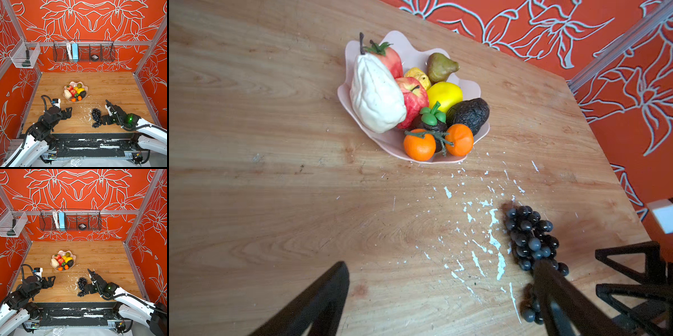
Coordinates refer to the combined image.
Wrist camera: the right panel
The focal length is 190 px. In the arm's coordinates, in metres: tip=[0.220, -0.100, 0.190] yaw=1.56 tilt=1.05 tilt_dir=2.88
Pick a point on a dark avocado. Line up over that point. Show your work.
Dark avocado: at (470, 114)
Going straight down, the gripper lands at: (381, 277)
Gap right in the image ≈ 0.086 m
Gap up in the image ≈ 0.203 m
Image right, in the arm's axes = (cos(yaw), sin(yaw)) = (cos(1.56), sin(1.56)) = (0.011, 1.000)
Image up, in the arm's axes = (-sin(yaw), cos(yaw)) = (-1.000, 0.011)
Move = gap right × image right + gap up × image up = 0.086 × (0.011, 1.000) + 0.203 × (-1.000, 0.011) = (-0.202, 0.088) m
New position = tip + move = (0.220, -0.100) + (-0.202, 0.088) = (0.018, -0.012) m
Distance to move = √((-0.202)² + 0.088²) = 0.220 m
Lined up already (within 0.02 m)? 0.220 ≥ 0.02, so no
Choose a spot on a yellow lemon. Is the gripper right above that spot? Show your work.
Yellow lemon: at (444, 93)
Going straight down, the gripper lands at: (381, 277)
Gap right in the image ≈ 0.055 m
Gap up in the image ≈ 0.254 m
Image right, in the arm's axes = (cos(yaw), sin(yaw)) = (cos(1.56), sin(1.56)) = (0.011, 1.000)
Image up, in the arm's axes = (-sin(yaw), cos(yaw)) = (-1.000, 0.011)
Move = gap right × image right + gap up × image up = 0.055 × (0.011, 1.000) + 0.254 × (-1.000, 0.011) = (-0.253, 0.058) m
New position = tip + move = (0.220, -0.100) + (-0.253, 0.058) = (-0.033, -0.042) m
Distance to move = √((-0.253)² + 0.058²) = 0.260 m
Lined up (within 0.02 m)? 0.260 ≥ 0.02, so no
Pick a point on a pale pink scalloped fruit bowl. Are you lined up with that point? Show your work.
Pale pink scalloped fruit bowl: at (471, 85)
Going straight down, the gripper lands at: (381, 277)
Gap right in the image ≈ 0.118 m
Gap up in the image ≈ 0.311 m
Image right, in the arm's axes = (cos(yaw), sin(yaw)) = (cos(1.56), sin(1.56)) = (0.011, 1.000)
Image up, in the arm's axes = (-sin(yaw), cos(yaw)) = (-1.000, 0.011)
Move = gap right × image right + gap up × image up = 0.118 × (0.011, 1.000) + 0.311 × (-1.000, 0.011) = (-0.310, 0.121) m
New position = tip + move = (0.220, -0.100) + (-0.310, 0.121) = (-0.090, 0.021) m
Distance to move = √((-0.310)² + 0.121²) = 0.333 m
Lined up (within 0.02 m)? 0.333 ≥ 0.02, so no
